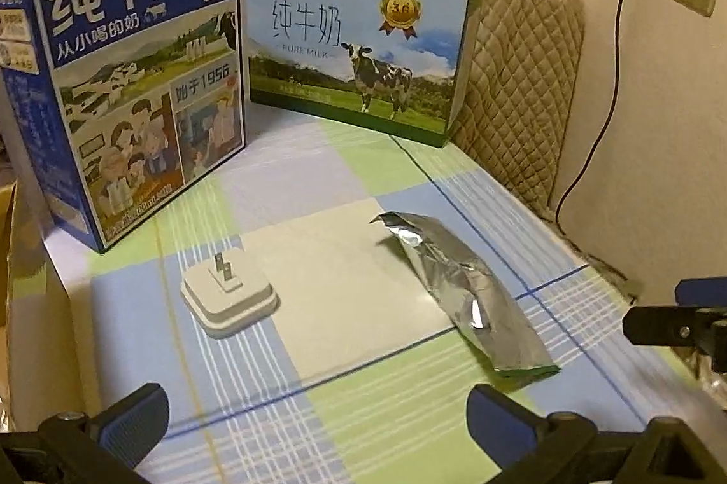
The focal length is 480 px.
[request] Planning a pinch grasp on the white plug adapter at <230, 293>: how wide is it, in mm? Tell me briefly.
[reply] Looks like 65 mm.
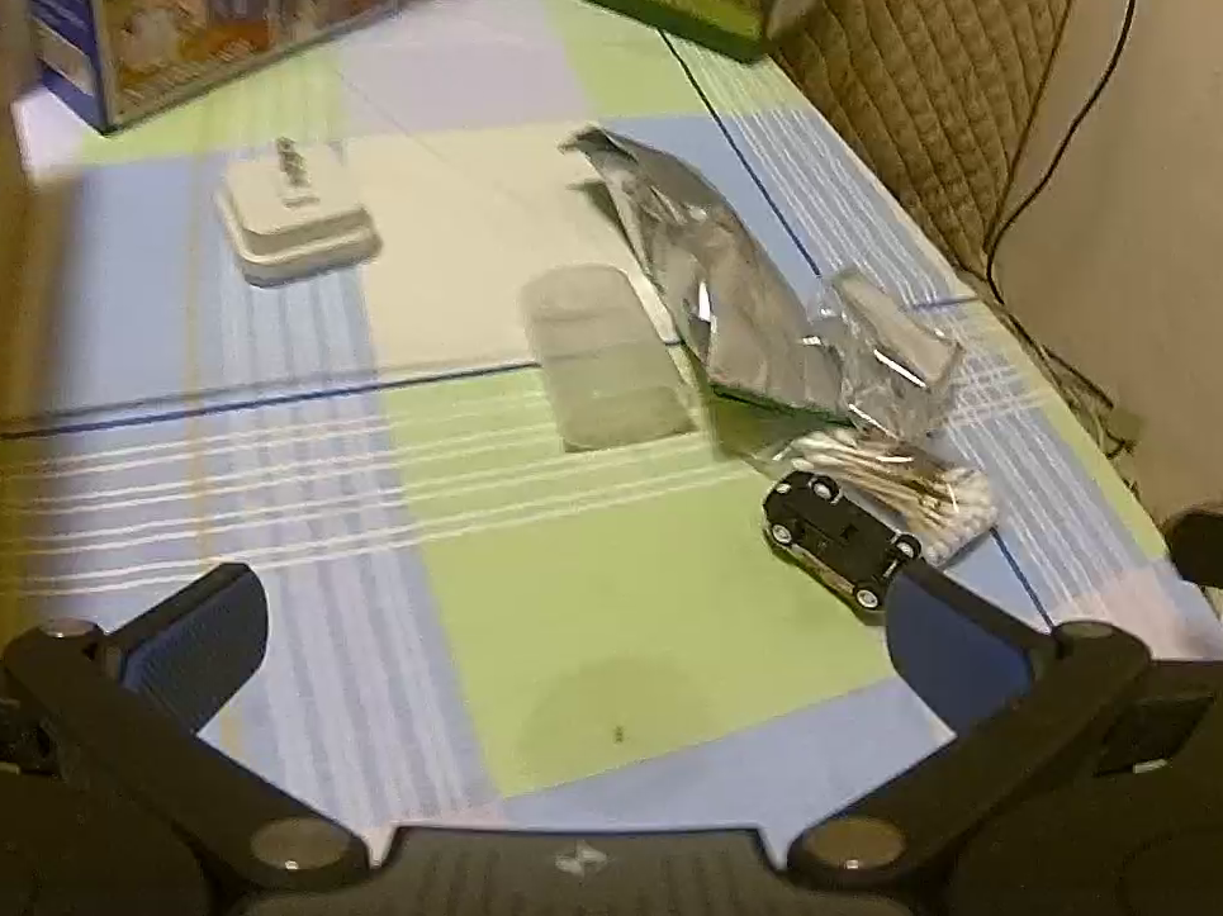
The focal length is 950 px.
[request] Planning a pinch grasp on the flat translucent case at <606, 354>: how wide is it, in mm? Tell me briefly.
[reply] Looks like 55 mm.
